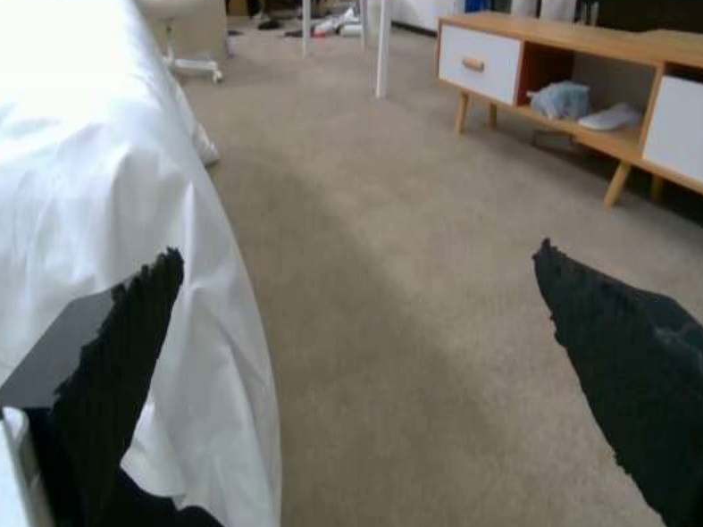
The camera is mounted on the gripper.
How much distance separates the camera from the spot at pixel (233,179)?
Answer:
1714 mm
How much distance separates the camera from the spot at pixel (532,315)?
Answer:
1102 mm
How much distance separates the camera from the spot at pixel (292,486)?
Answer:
748 mm
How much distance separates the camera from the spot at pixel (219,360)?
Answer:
375 mm
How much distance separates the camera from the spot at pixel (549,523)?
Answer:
712 mm
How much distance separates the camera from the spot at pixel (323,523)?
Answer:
702 mm
